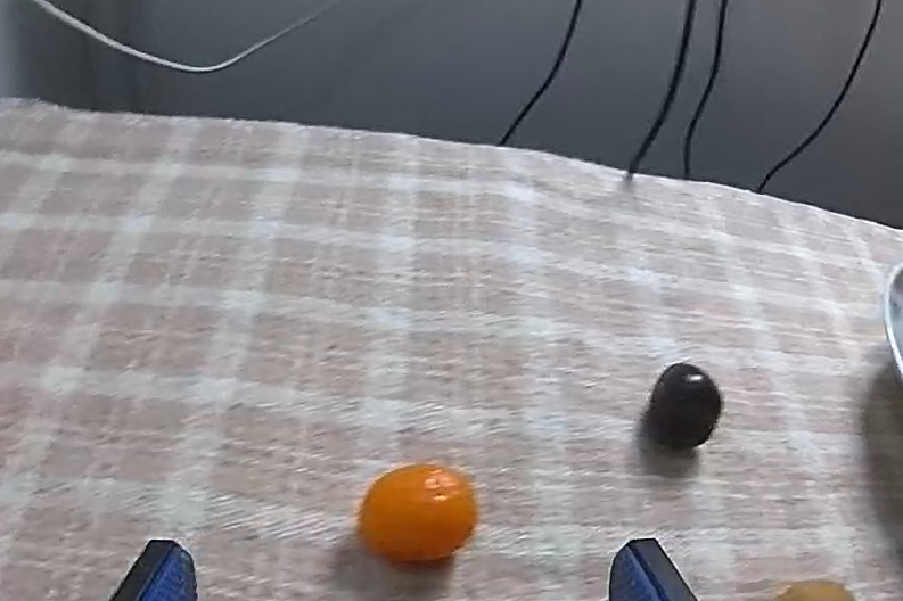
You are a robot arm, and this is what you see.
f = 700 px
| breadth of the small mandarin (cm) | 2.9 |
